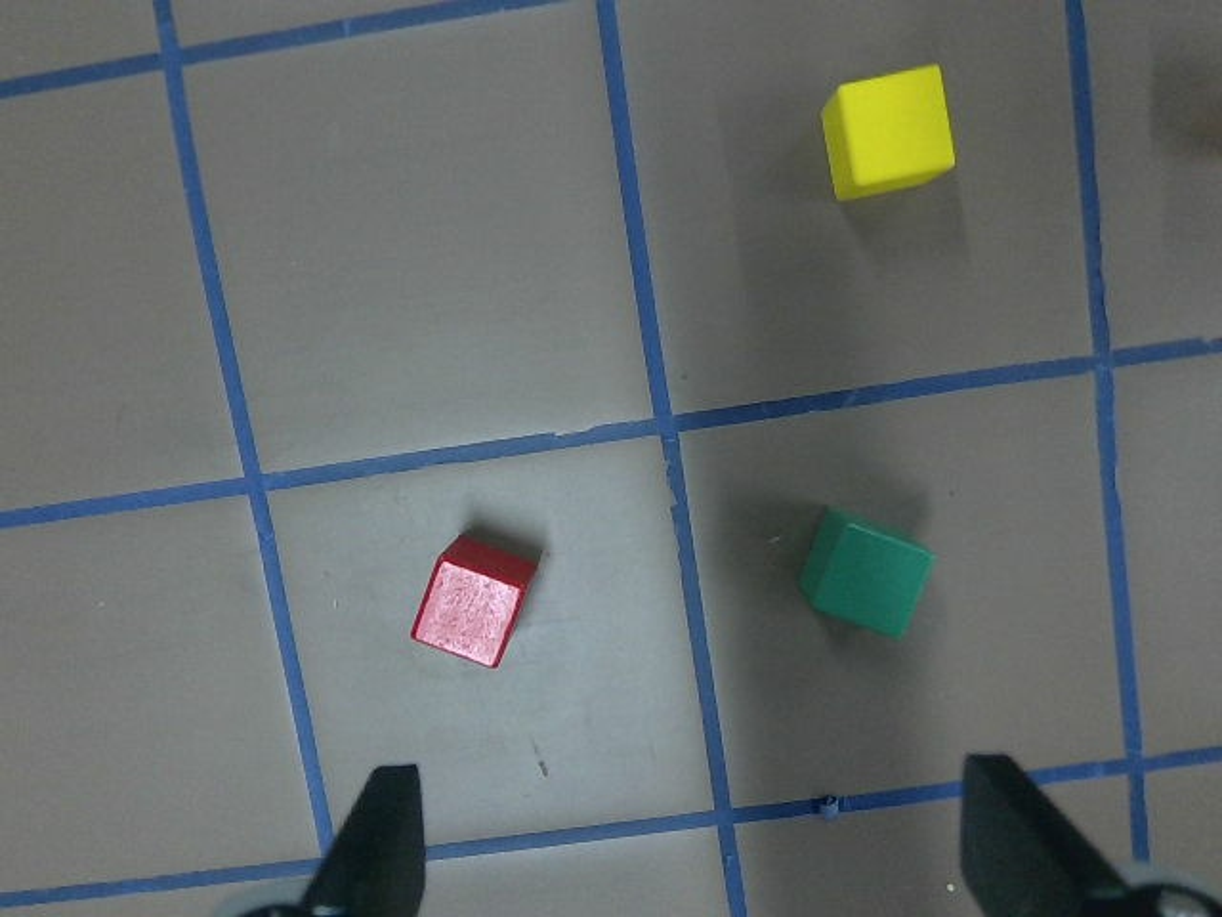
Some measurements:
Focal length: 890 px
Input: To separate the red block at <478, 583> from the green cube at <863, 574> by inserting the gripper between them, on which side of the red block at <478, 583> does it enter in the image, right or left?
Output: Right
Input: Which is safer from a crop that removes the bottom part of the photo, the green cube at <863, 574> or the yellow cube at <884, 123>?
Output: The yellow cube
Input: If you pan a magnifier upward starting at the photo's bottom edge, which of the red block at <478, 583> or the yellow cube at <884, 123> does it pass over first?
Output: The red block
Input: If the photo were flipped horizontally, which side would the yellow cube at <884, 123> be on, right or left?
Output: Left
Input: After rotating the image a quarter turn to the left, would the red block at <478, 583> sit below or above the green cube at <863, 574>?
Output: Below
